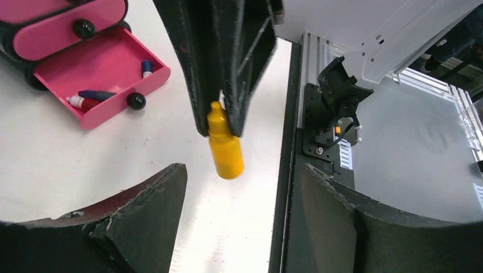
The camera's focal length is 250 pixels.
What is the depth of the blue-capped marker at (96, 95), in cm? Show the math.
Real size ≈ 4.8 cm
Edge pixels: (78, 94), (110, 96)
Size in pixels = √((110 - 78)² + (96 - 94)²) = 32 px
Depth = focal length × real size / size in pixels = 250 × 4.8 / 32 = 37.5 cm
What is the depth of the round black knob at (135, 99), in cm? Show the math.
Real size ≈ 2.9 cm
Edge pixels: (129, 94), (143, 107)
Size in pixels = √((143 - 129)² + (107 - 94)²) = 19 px
Depth = focal length × real size / size in pixels = 250 × 2.9 / 19 = 38.2 cm
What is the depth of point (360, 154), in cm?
53.7
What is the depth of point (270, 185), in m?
0.437
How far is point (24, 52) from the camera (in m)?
0.327
